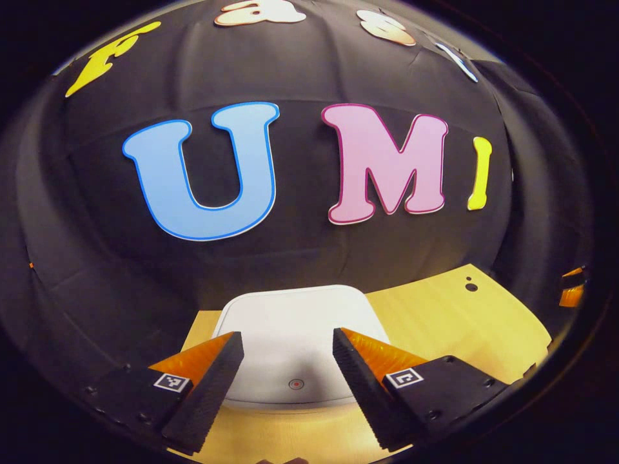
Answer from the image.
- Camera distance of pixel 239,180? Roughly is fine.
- 382 mm.
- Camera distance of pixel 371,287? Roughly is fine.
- 659 mm.
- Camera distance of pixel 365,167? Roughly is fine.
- 424 mm.
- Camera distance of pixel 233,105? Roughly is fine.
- 309 mm.
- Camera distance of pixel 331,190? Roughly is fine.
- 440 mm.
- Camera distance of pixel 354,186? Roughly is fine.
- 442 mm.
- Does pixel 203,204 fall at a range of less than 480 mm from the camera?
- Yep
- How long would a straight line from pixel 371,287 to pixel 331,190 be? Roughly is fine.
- It's about 417 mm.
